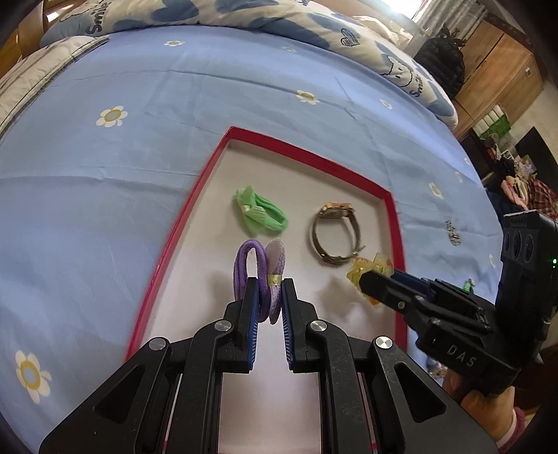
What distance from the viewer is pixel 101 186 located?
0.513 feet

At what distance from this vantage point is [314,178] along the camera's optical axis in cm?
23.9

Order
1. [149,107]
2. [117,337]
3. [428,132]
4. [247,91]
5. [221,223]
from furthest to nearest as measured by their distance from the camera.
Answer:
1. [428,132]
2. [247,91]
3. [149,107]
4. [221,223]
5. [117,337]

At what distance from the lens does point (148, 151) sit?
0.19m

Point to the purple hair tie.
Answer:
(259, 265)

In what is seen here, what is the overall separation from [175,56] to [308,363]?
0.49 meters

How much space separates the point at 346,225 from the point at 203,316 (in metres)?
0.17

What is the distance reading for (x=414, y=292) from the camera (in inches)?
4.56

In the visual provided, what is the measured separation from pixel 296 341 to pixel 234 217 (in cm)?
13.3

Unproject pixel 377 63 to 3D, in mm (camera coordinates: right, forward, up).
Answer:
(411, 552, 627)

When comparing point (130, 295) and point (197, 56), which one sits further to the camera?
point (197, 56)

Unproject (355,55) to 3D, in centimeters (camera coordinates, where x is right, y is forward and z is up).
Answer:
(30.6, 53.0, 61.9)

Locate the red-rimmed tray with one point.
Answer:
(209, 163)

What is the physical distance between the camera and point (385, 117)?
16.39 inches

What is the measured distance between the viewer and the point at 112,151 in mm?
176

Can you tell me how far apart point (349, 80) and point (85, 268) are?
67.2cm

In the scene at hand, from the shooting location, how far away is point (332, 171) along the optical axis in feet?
0.78

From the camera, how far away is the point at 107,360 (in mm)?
99

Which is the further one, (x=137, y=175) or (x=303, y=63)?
(x=303, y=63)
